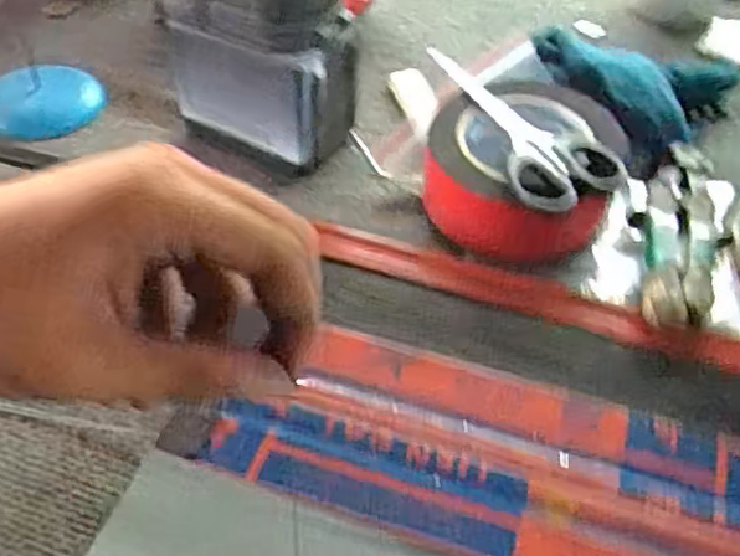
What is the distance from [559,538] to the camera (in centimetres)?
32.7

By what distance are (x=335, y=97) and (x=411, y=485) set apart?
262 mm

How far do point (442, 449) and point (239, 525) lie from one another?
9.9 cm

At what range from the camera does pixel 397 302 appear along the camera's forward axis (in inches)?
16.42

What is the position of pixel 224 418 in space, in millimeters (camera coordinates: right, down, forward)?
(-71, 69, 366)

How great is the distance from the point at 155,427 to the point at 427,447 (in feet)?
0.458

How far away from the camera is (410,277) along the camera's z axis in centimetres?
43.0

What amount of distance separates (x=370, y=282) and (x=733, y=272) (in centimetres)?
22.6

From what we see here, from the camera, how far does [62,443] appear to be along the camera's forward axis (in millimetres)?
381

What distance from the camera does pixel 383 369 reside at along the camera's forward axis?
38.8 centimetres

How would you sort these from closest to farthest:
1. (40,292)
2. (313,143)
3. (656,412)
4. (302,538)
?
(40,292) → (302,538) → (656,412) → (313,143)

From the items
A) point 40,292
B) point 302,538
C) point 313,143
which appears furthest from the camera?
point 313,143

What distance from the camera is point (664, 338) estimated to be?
39.4cm

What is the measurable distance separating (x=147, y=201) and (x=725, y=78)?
0.530m

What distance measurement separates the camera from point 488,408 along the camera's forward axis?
372 millimetres

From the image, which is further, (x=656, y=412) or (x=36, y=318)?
(x=656, y=412)

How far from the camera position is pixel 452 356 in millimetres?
395

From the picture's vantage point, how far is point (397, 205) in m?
0.499

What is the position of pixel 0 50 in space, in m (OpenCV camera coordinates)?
(-0.301, -0.185, 0.612)

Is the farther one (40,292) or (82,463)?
(82,463)

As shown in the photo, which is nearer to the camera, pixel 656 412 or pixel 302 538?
pixel 302 538

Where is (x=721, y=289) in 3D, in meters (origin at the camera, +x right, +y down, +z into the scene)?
(0.211, 0.007, 0.451)

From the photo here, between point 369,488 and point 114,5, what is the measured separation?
1.717ft
